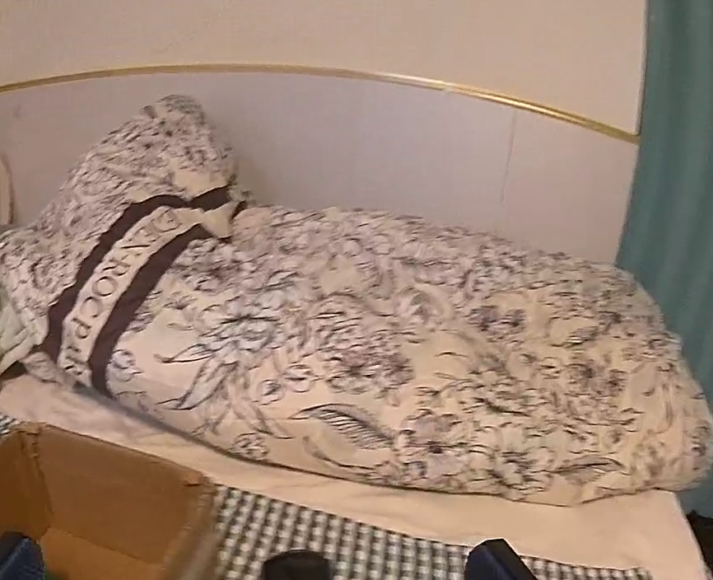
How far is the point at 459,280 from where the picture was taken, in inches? 33.8
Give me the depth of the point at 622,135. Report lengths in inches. 44.9
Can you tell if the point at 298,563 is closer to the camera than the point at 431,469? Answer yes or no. yes
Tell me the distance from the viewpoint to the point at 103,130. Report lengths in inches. 55.7
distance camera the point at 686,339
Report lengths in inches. 49.9
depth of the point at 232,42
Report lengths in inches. 50.5
